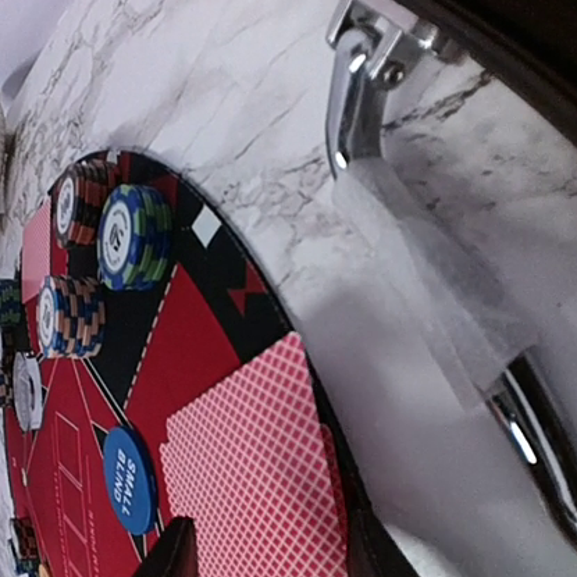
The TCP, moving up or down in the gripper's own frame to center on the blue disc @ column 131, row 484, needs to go 0.064 m down.
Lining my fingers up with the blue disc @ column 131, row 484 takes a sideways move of 0.057 m to the left.
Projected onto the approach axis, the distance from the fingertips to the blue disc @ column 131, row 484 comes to 0.070 m.
